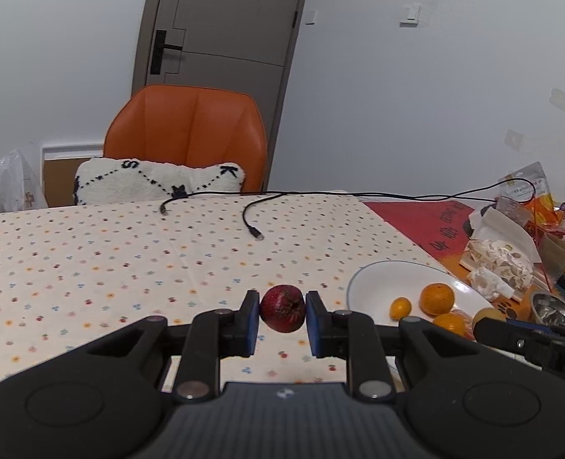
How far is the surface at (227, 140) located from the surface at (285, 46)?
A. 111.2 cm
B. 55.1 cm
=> A. 111.2 cm
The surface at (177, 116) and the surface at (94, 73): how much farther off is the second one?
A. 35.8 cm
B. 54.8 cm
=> A. 35.8 cm
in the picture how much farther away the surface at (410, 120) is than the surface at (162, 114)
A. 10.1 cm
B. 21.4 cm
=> B. 21.4 cm
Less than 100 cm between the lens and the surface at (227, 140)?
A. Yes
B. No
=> A. Yes
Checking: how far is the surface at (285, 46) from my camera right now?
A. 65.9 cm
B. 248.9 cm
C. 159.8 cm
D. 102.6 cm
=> C. 159.8 cm
